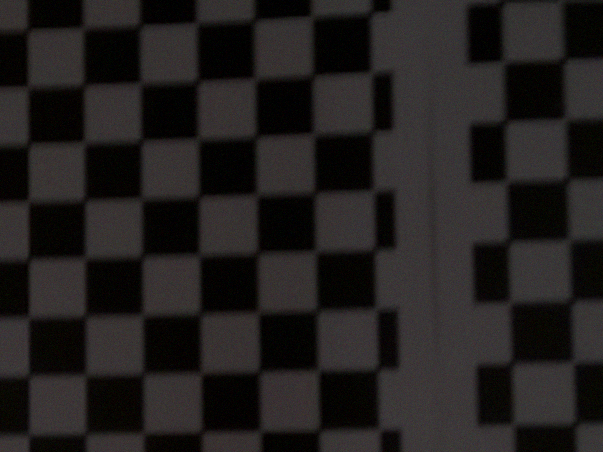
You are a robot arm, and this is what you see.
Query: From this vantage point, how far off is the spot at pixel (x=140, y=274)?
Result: ~9.2 centimetres
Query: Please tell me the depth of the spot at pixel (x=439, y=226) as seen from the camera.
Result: ~9.5 centimetres
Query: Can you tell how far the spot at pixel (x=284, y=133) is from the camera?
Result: ~9.6 centimetres
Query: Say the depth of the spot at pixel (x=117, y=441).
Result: ~8.9 centimetres
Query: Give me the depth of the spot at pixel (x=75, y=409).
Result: ~8.9 centimetres
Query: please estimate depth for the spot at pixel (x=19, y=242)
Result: ~9.2 centimetres
